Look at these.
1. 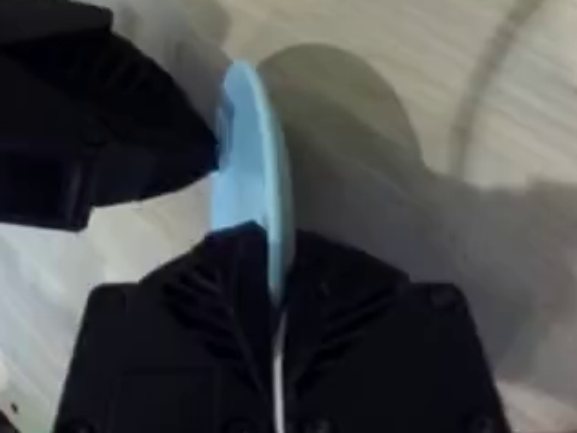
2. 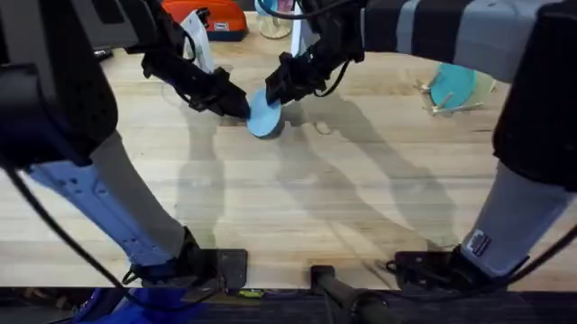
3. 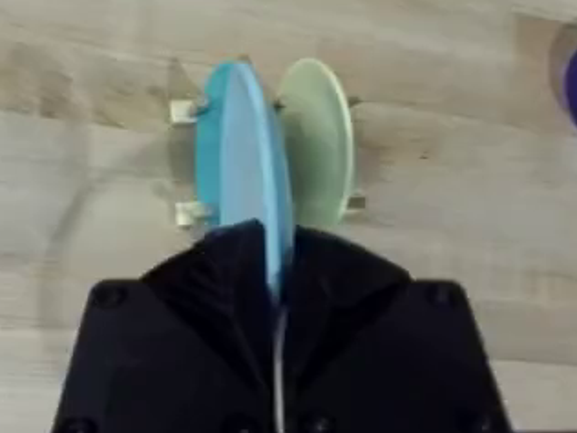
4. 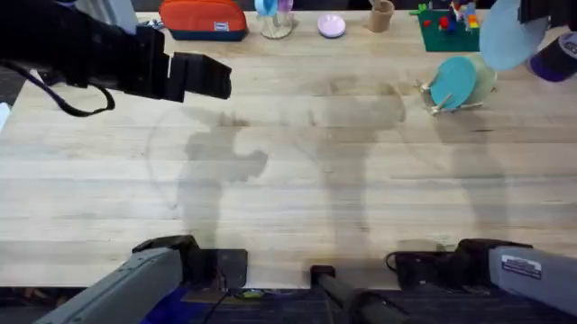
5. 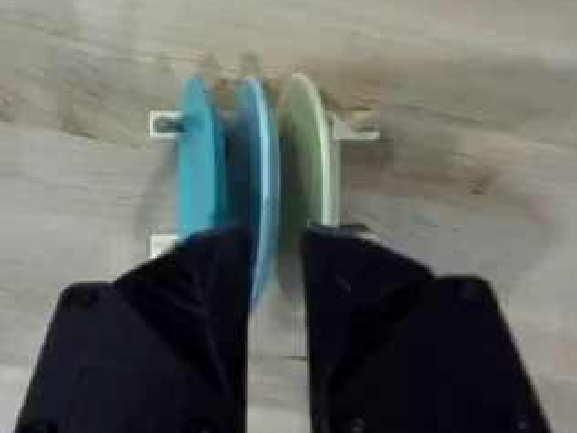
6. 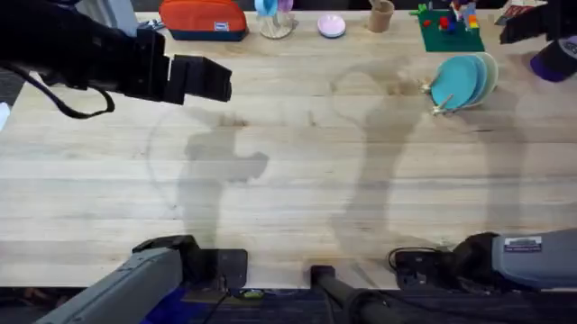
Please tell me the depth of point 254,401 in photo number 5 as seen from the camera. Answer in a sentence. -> I'd estimate 397 millimetres.
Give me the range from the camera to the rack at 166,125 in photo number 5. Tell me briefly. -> Depth: 352 millimetres.
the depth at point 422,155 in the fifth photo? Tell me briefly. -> 388 millimetres from the camera.
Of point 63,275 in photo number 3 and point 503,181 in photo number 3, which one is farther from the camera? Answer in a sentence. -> Point 503,181 in photo number 3 is more distant.
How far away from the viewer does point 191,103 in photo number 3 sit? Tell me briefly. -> Somewhere near 436 millimetres.
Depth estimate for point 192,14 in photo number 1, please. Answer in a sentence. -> Its depth is about 260 millimetres.
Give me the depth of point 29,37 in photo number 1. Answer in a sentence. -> The depth is 220 millimetres.
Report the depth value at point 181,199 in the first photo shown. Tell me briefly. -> Roughly 299 millimetres.
